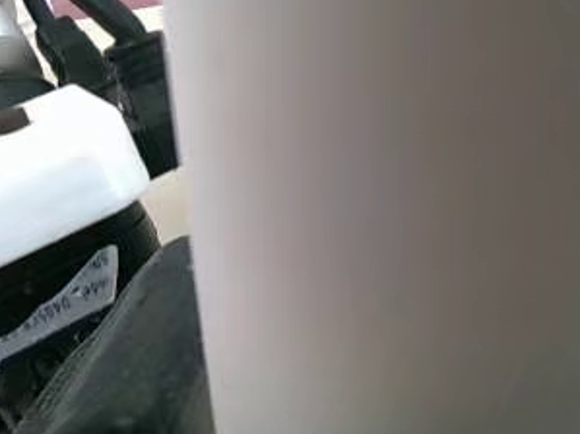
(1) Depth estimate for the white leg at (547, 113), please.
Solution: The white leg at (547, 113) sits about 4.7cm away.
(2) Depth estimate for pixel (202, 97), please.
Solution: Pixel (202, 97) sits about 6.0cm away.
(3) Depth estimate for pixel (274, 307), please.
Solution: Pixel (274, 307) sits about 6.5cm away.
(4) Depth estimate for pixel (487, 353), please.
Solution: Pixel (487, 353) sits about 5.8cm away.
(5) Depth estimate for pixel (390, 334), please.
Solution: Pixel (390, 334) sits about 6.0cm away.
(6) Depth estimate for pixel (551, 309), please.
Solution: Pixel (551, 309) sits about 5.5cm away.
